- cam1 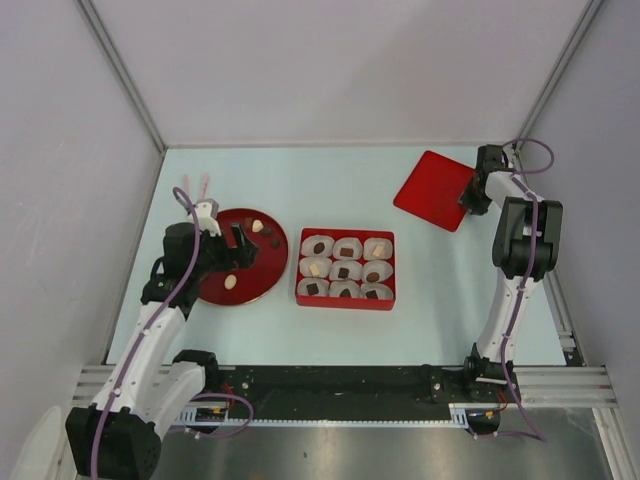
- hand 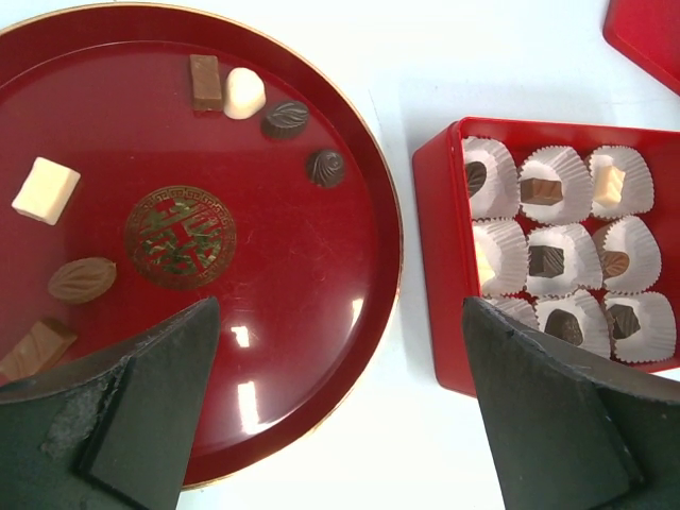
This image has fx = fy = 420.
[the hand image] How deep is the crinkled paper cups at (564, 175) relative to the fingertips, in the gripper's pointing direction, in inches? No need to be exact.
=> 8 inches
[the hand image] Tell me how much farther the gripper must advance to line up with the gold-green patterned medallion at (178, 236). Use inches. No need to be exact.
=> 4 inches
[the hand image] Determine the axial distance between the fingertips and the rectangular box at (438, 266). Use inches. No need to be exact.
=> 4 inches
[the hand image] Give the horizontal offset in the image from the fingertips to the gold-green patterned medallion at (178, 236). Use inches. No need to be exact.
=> Left: 4 inches
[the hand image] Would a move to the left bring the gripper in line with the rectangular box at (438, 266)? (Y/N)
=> N
